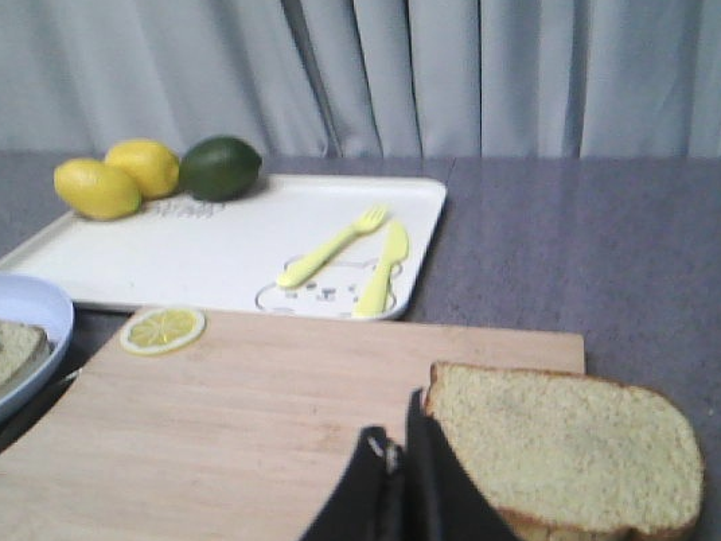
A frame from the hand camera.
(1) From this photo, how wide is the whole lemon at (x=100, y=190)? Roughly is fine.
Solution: Approximately 5 centimeters.
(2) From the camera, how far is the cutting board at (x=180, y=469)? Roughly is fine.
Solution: Somewhere near 37 centimeters.
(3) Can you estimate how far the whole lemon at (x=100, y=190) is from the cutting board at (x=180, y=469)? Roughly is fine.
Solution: Just about 39 centimeters.
